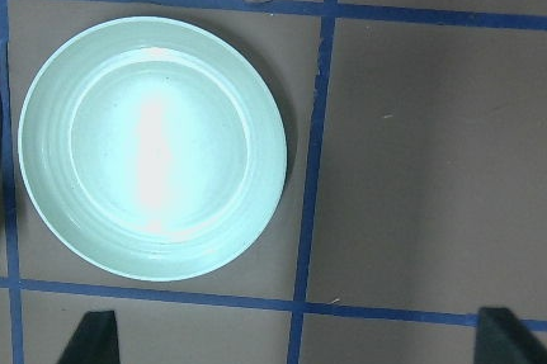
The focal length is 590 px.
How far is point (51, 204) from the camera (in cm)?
44.8
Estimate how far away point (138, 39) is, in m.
0.418
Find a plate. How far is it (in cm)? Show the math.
Location: (150, 140)
Edge pixels: (18, 149), (286, 149)
Apparent span = 286 − 18 = 268 px
Actual span ≈ 19.5 cm
Depth = focal length × actual span ÷ apparent span = 590 × 19.5 ÷ 268 = 42.9 cm
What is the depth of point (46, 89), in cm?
42.5
